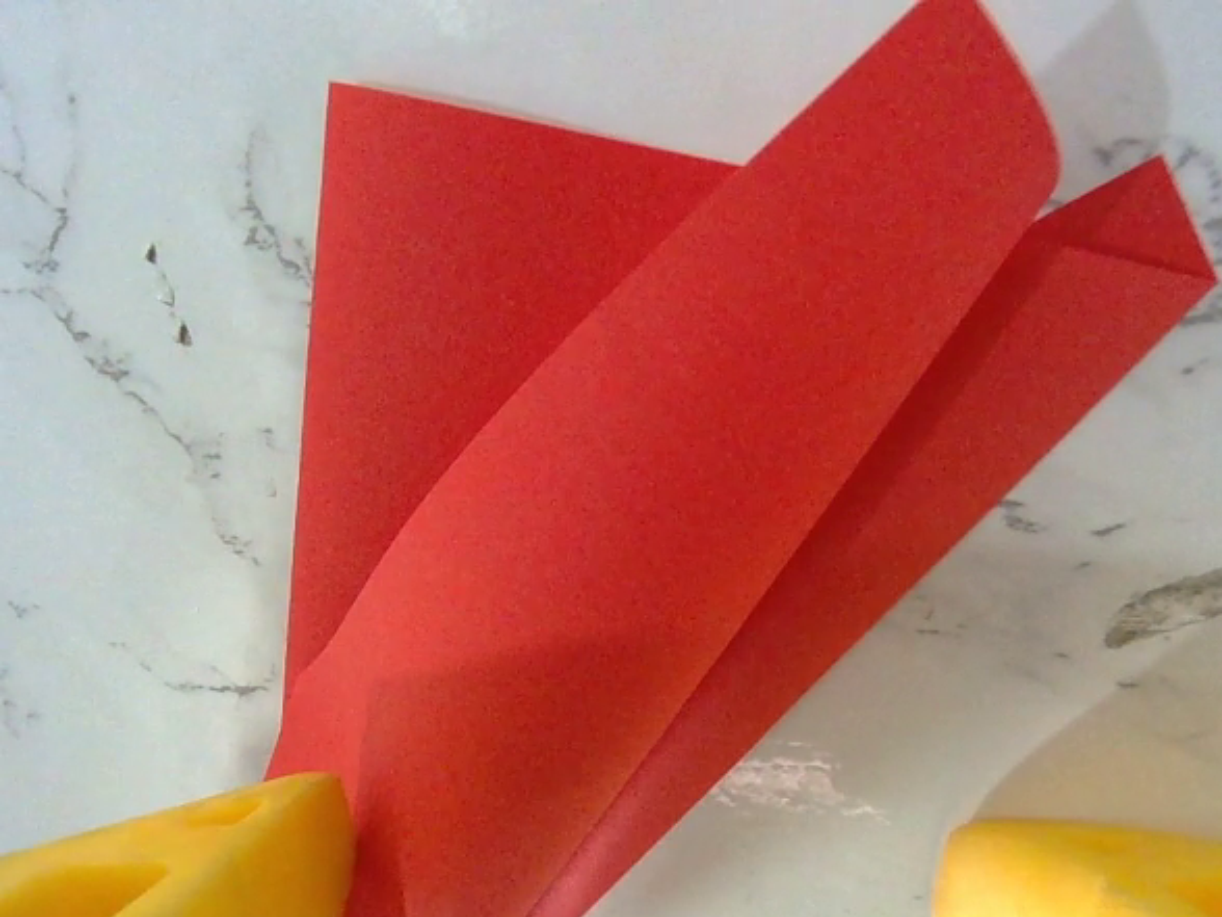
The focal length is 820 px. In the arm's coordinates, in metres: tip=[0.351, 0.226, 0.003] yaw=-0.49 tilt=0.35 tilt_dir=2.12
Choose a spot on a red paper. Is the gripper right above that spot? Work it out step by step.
Red paper: pixel (686, 520)
Spot straight below the gripper: (669, 821)
Gap right in the image ~ 0.005 m
Gap up in the image ~ 0.039 m
Image right, in the arm's axes = (cos(yaw), sin(yaw)) = (cos(-0.49), sin(-0.49)) = (0.882, -0.471)
Image up, in the arm's axes = (-sin(yaw), cos(yaw)) = (0.471, 0.882)
Move = gap right * image right + gap up * image up = 0.005 * (0.882, -0.471) + 0.039 * (0.471, 0.882) = (0.023, 0.032) m
New position = tip + move = (0.351, 0.226) + (0.023, 0.032) = (0.374, 0.258) m
Distance to move = sqrt(0.023**2 + 0.032**2) = 0.039 m
Lined up (within 0.02 m)? 0.039 >= 0.02, so no
